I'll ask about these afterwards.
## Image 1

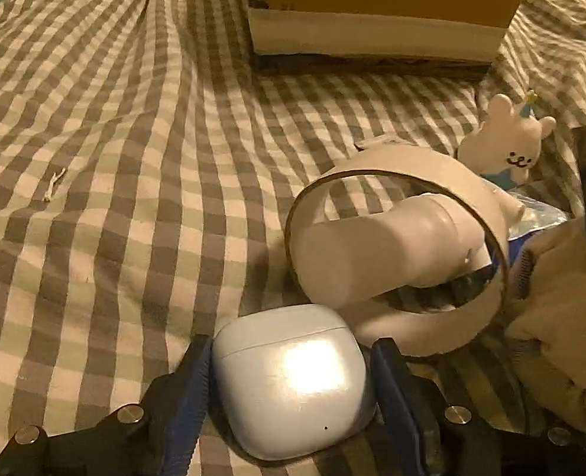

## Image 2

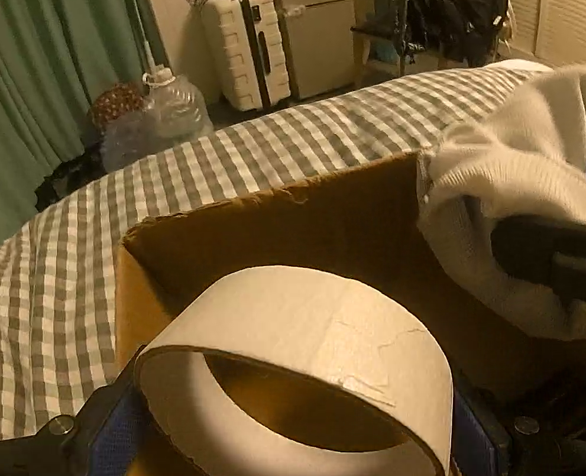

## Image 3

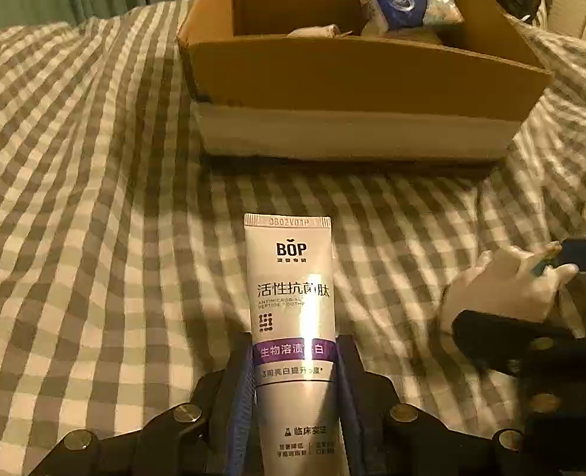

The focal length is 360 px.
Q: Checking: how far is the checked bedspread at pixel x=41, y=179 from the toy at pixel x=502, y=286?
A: That's roughly 25.5 centimetres.
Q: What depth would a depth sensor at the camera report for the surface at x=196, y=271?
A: Looks like 18.0 centimetres.
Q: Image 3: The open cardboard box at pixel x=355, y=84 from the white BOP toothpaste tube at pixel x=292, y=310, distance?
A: roughly 12.8 centimetres
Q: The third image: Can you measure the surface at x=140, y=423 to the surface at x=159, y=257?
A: Approximately 9.3 centimetres.
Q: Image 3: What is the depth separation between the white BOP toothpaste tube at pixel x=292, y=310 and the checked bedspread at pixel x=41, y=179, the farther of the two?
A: Close to 6.6 centimetres.
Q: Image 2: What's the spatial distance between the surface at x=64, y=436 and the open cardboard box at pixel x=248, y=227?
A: 10.1 centimetres
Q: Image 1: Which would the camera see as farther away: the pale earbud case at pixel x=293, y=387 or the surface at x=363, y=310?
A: It's the surface at x=363, y=310.
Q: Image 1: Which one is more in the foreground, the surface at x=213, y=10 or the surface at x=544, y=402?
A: Going with the surface at x=544, y=402.
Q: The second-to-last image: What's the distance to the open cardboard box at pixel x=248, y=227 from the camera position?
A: The depth is 14.4 centimetres.
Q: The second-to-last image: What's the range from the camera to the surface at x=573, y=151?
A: Maybe 9.7 centimetres.
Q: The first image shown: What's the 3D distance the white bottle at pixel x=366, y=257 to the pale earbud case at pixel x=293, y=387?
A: Around 4.8 centimetres, point to point.
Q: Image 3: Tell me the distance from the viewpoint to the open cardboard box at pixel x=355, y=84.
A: Somewhere near 18.0 centimetres.
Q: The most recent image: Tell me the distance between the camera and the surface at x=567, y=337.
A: That's 8.1 centimetres.
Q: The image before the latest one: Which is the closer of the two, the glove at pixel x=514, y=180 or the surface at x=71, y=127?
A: The closer one is the glove at pixel x=514, y=180.
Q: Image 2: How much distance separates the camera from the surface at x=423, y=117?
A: It's 30.2 centimetres away.
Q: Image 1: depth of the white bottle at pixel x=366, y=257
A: Maybe 11.8 centimetres.
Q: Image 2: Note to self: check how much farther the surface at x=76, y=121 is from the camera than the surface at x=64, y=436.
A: Looks like 167.5 centimetres.
